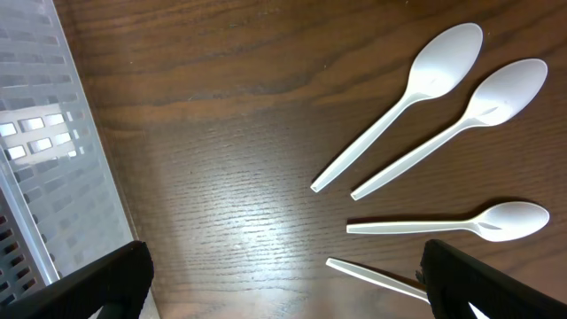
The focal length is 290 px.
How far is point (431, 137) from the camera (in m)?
0.224
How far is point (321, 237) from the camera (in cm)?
25.7
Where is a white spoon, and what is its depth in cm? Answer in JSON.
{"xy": [446, 58], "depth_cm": 20.3}
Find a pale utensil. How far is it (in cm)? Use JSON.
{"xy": [512, 220], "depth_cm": 23.7}
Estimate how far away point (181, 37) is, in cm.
21.4
